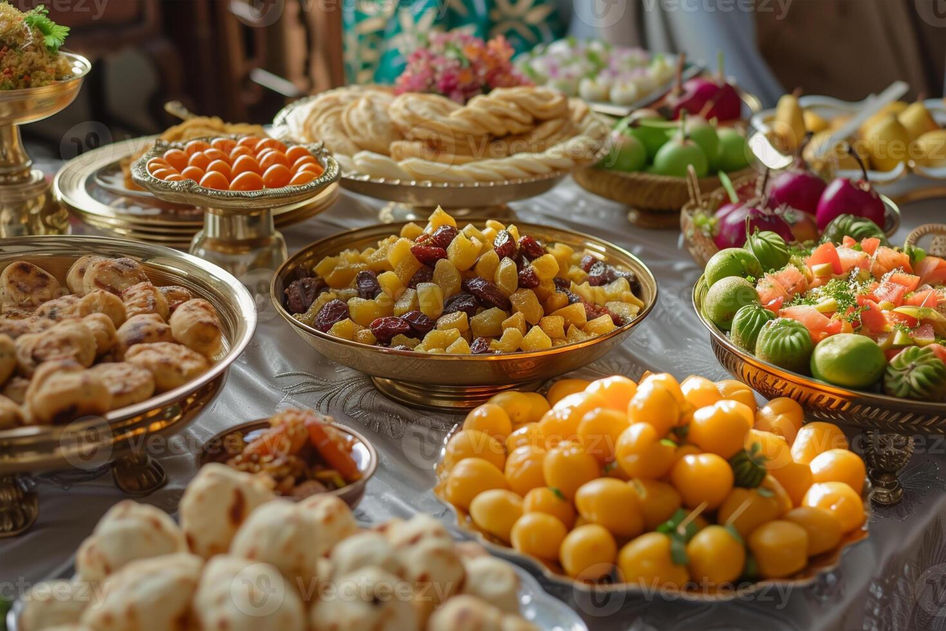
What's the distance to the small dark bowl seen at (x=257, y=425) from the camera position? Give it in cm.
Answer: Estimated at 99.2 centimetres.
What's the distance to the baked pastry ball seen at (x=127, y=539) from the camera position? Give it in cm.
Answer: Close to 78.2 centimetres.
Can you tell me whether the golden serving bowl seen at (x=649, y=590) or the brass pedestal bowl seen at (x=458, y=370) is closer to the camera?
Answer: The golden serving bowl is closer.
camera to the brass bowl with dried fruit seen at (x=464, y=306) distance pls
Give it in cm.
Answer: Somewhere near 113.6 centimetres.
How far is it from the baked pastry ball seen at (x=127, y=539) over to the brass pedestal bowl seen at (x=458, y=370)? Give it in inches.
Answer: Around 14.1 inches.
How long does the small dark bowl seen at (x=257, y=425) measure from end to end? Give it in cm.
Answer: Looks like 12.7 centimetres.
